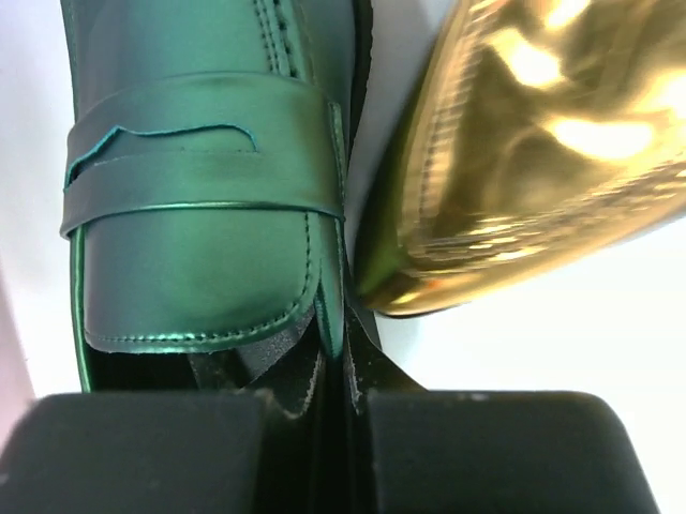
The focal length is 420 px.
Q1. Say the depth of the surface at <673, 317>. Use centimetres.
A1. 14.1

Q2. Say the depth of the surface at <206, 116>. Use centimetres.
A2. 9.5

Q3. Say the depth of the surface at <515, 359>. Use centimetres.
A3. 16.6

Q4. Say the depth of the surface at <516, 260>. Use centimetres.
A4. 11.4

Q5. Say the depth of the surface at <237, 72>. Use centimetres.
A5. 9.7

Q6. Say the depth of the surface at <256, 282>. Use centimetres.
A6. 9.5

